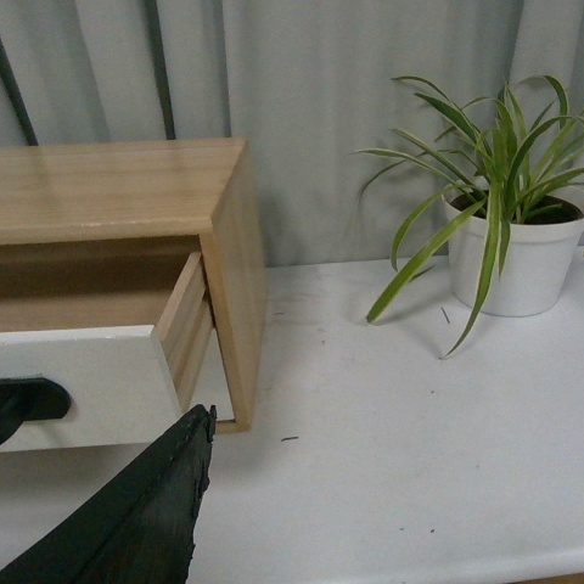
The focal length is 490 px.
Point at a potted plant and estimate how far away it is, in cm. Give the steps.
Position in the image: (512, 191)
Opposite edges: (529, 78), (532, 313)
Apparent size = √((532 − 529)² + (313 − 78)²) = 235 px
Actual size ≈ 29.9 cm
Depth = focal length × actual size / apparent size = 490 × 29.9 / 235 = 62.3 cm
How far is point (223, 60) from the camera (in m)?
0.58
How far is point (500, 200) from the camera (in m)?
0.54
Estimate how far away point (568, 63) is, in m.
0.60
